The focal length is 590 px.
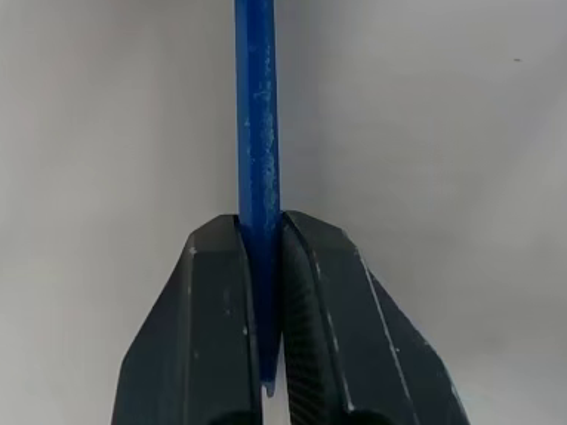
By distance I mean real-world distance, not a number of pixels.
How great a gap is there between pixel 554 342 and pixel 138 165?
0.071 metres

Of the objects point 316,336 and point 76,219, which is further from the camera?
point 76,219

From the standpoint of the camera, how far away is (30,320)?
107mm

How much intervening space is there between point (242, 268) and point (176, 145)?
0.108ft

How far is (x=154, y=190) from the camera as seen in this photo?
10.1cm

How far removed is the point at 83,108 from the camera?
0.110 meters

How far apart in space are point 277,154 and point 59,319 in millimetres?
51

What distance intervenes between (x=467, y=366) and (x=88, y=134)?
0.077 m

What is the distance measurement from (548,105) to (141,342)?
2.66 inches

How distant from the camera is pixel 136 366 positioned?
6.4 cm

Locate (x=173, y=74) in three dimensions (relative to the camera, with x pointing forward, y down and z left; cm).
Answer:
(10.3, -2.5, 2.0)

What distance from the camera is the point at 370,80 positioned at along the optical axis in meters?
0.094

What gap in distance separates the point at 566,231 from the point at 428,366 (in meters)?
0.032

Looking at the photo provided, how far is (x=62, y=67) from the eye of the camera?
0.372ft

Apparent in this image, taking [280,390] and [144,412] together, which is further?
[280,390]

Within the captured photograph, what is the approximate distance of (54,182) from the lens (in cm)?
11.0

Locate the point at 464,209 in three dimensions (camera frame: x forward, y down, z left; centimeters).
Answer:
(9.0, -0.1, -2.6)

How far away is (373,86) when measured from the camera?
94mm

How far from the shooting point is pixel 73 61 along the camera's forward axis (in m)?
0.113

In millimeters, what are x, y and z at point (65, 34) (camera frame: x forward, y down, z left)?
(114, -36, 45)

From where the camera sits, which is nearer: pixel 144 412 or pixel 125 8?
pixel 144 412
